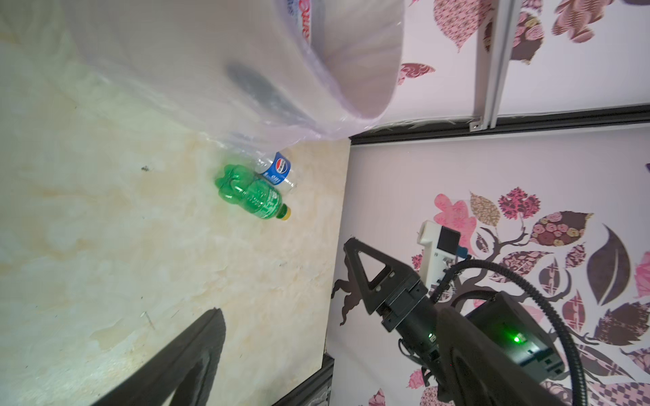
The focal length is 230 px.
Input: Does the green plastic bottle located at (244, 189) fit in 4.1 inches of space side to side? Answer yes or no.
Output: Yes.
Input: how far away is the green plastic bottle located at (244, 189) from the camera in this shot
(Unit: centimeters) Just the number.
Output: 37.3
